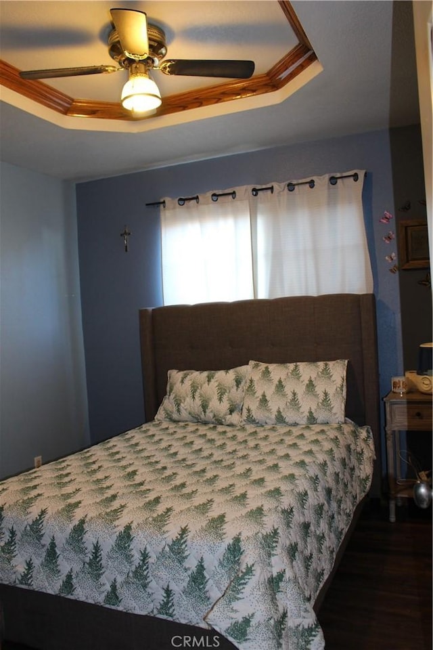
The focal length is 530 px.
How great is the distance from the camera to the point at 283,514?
5.91 feet

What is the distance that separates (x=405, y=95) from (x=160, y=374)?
235 cm

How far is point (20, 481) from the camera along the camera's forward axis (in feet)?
7.36

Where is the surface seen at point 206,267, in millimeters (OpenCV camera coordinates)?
(-72, -424, 3863)

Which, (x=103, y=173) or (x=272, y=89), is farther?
(x=103, y=173)

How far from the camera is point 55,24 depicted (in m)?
2.34

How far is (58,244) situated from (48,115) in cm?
136

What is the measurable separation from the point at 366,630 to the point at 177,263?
2693 millimetres

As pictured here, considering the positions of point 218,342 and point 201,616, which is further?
point 218,342

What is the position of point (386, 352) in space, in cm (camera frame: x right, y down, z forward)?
(111, 18, 344)

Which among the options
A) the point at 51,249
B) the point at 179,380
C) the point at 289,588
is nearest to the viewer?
the point at 289,588

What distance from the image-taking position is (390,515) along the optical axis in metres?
3.06

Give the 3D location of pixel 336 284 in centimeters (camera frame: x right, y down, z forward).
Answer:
(80, -27, 353)

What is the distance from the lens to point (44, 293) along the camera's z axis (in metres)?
4.10

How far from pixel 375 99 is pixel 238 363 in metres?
1.80

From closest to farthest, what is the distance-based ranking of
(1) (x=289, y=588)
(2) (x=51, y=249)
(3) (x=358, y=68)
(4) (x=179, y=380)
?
(1) (x=289, y=588) < (3) (x=358, y=68) < (4) (x=179, y=380) < (2) (x=51, y=249)

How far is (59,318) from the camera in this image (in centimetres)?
423

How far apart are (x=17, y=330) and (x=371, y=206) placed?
261 centimetres

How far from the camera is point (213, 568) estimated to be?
1621 millimetres

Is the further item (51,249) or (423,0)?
(51,249)

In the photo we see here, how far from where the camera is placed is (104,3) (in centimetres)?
221

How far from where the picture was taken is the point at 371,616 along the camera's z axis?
214 cm

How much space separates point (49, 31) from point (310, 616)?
2.58 m
